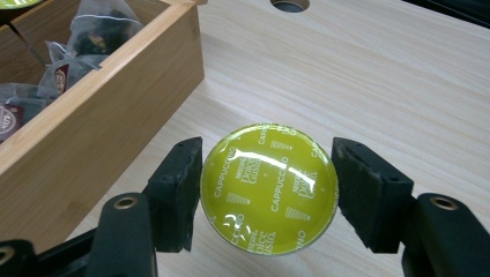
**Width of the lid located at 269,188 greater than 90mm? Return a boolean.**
False

